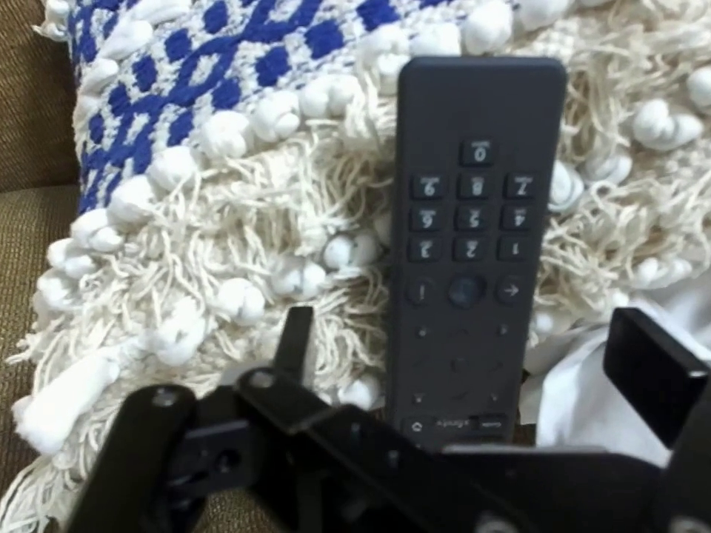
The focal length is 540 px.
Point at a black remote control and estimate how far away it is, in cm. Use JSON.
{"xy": [478, 102], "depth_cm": 14.4}
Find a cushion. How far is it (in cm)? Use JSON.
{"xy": [191, 257], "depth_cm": 18.0}
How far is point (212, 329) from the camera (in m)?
0.173
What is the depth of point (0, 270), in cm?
40.9
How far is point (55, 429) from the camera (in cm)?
16.7
